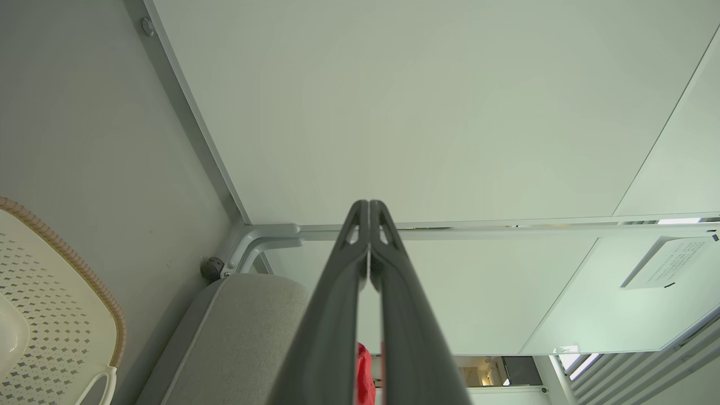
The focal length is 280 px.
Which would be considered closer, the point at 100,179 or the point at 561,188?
the point at 100,179

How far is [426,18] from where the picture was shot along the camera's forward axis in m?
0.50

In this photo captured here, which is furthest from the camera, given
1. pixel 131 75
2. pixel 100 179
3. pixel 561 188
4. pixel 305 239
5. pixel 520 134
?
pixel 305 239

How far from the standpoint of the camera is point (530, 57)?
52.8 centimetres

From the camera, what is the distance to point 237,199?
0.81 meters

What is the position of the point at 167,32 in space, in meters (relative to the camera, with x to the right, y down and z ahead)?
(-0.382, -0.321, 0.527)

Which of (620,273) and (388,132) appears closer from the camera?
(388,132)

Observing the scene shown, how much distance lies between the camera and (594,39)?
49.5cm

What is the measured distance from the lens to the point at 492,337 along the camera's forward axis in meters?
1.24

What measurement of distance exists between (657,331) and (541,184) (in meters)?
1.20

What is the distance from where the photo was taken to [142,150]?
555 millimetres

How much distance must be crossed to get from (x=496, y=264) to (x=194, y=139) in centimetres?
98.4

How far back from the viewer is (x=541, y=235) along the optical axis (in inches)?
32.51

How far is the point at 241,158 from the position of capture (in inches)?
28.04

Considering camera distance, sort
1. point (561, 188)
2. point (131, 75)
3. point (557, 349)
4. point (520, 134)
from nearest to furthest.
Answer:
point (131, 75)
point (520, 134)
point (561, 188)
point (557, 349)

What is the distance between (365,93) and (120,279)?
60.4 cm

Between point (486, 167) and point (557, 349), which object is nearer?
point (486, 167)

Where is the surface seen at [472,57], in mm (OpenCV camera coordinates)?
(218, -271, 537)

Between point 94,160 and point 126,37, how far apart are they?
0.26 metres

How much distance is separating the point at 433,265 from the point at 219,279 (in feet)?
2.17

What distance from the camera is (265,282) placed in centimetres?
65.8

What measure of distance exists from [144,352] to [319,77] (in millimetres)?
672

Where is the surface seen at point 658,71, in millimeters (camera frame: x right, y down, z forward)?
(592, -247, 513)
